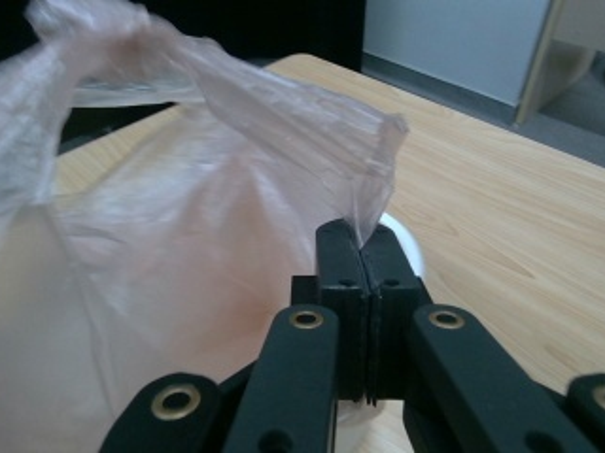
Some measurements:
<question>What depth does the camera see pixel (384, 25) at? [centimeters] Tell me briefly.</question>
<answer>Close to 177 cm.</answer>
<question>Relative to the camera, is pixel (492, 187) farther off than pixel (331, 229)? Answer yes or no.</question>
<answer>yes</answer>
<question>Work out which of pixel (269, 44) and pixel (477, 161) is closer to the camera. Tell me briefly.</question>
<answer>The closer one is pixel (477, 161).</answer>
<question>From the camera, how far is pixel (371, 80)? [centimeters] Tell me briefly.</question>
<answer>Roughly 60 cm.</answer>
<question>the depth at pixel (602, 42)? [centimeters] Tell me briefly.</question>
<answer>Somewhere near 126 cm.</answer>
